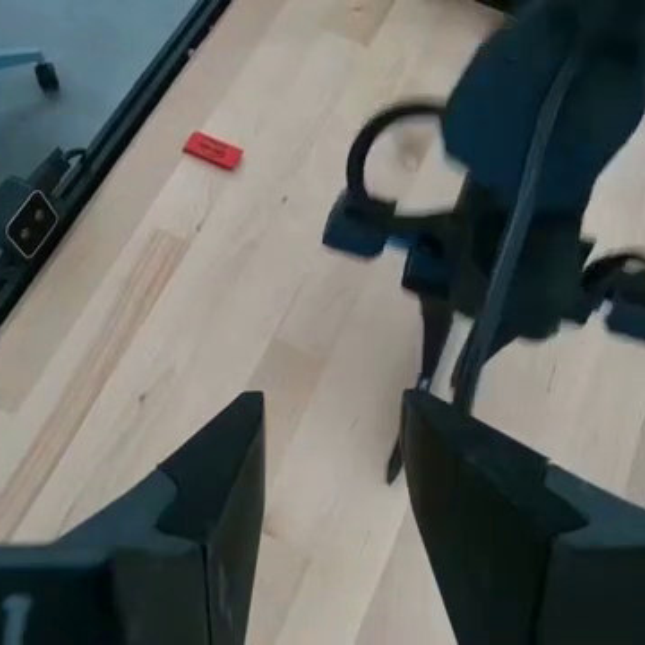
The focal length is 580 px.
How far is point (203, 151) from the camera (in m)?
0.502
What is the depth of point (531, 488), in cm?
7.0
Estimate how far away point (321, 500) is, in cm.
41.0
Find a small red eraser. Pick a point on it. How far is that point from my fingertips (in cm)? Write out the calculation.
Where the fingertips would meet: at (344, 419), depth ≈ 10.9 cm
Small red eraser: at (206, 149), depth ≈ 50.3 cm
Ahead = object depth - fingertip depth = 50.3 - 10.9 = 39.4 cm
Right of the fingertips ≈ -8.1 cm
Down from the fingertips ≈ -16.7 cm
Distance = sqrt(ahead^2 + right^2 + down^2) = sqrt(39.4^2 + (-8.1)^2 + (-16.7)^2) = 43.6 cm
